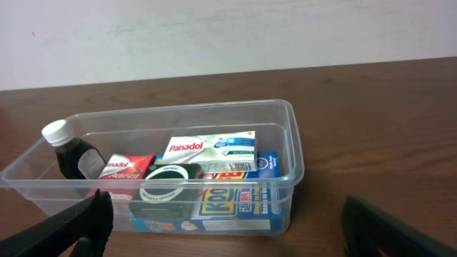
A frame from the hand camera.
Is the container at (286, 106) right of the gripper or left of it?
Answer:
right
How far in the gripper's pointing direction does the container at (286, 106) lie beyond the fingertips?
Answer:
7.4 in
Right or left: which way to slide the gripper toward the bottle at (68, 154)?
Answer:
left
The bottle at (68, 154): still ahead of the fingertips after they advance 20 in in the direction they face?
Answer:
no
